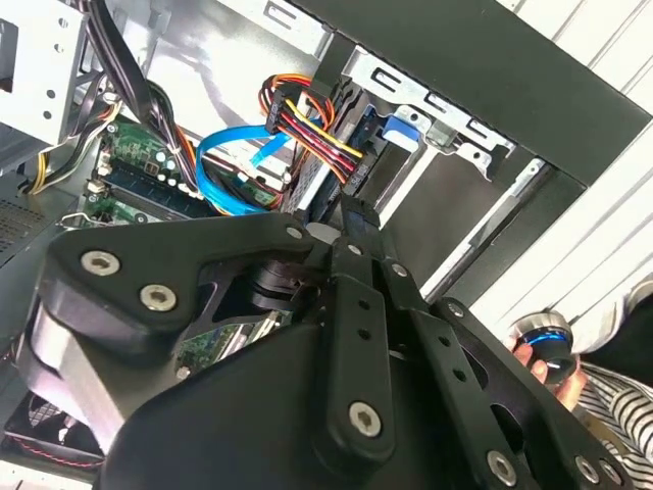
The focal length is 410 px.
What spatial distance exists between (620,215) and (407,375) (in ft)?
1.33

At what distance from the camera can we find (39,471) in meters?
0.32

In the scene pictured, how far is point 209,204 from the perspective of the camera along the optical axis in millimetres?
347

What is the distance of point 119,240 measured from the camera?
0.254 feet

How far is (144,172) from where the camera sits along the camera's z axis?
34.3 cm

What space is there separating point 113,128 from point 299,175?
6.81 inches

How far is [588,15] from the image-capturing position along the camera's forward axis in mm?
302

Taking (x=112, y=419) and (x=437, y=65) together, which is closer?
(x=112, y=419)

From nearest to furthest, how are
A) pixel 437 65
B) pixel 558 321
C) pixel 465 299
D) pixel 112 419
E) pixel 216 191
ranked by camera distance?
pixel 112 419
pixel 437 65
pixel 216 191
pixel 465 299
pixel 558 321

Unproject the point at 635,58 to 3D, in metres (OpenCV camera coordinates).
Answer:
(0.246, -0.146, 0.317)

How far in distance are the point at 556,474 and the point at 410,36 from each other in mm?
141

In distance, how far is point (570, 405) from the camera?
455mm

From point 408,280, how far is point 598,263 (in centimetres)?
39.2

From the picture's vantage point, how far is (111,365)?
2.61 inches

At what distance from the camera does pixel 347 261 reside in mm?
118

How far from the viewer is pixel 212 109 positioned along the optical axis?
33.4 cm

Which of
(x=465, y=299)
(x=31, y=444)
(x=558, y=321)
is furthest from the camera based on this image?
(x=558, y=321)

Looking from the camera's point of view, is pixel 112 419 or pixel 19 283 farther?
pixel 19 283

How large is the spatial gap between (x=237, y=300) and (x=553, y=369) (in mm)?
438

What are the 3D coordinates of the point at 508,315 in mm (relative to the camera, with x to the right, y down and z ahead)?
(210, 83, 459)

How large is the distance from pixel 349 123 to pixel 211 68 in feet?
0.58

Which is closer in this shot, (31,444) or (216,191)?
(216,191)

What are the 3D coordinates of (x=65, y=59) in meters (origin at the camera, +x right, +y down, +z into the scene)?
(-0.105, -0.075, 0.163)
